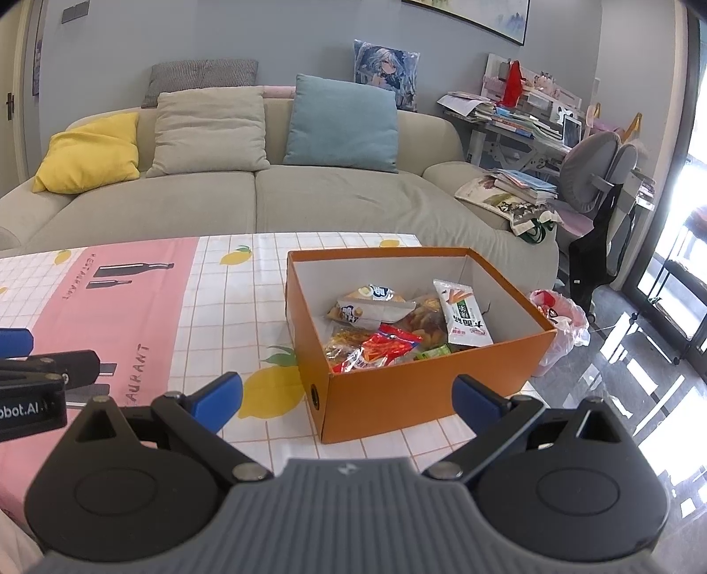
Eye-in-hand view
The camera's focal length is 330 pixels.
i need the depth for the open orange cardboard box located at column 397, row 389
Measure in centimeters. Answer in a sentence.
Looking through the camera, the open orange cardboard box located at column 397, row 389 is about 30.3 cm away.
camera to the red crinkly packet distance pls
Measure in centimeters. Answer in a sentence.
The distance between the lens and the red crinkly packet is 39.0 cm.
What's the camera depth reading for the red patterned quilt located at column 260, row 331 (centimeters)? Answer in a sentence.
I can't tell, because I don't see any red patterned quilt.
